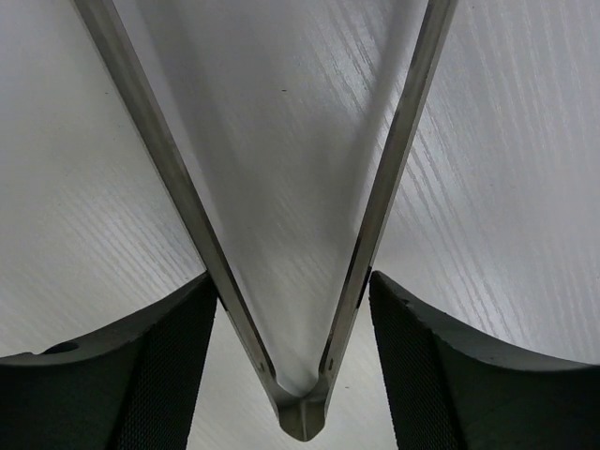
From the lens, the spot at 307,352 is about 175 millimeters away.
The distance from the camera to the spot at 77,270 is 149 millimeters.
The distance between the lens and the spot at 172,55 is 117 millimeters.
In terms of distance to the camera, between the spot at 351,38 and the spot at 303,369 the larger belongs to the spot at 303,369.
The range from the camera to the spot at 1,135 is 125 millimeters.
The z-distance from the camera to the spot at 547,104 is 129 millimeters.
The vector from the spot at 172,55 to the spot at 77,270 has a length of 94 millimeters.
